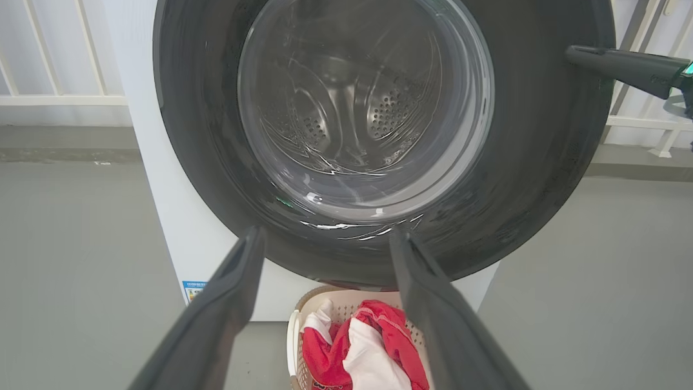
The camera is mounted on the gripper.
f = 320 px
Query: Check: pixel (610, 197) nearer than 88 in to camera?
Result: yes
Query: So how far away from us is pixel (32, 328) in this picture? [inches] Digits only.
Result: 20.9
Query: is pixel (664, 177) behind pixel (586, 227) depth-wise
Result: yes
Query: How far are pixel (610, 197) and pixel (664, 177) from each other? [inches] Digits only.
Result: 14.4
Query: Need depth of pixel (579, 389) from the camera. [inches] Digits only.
Result: 23.4
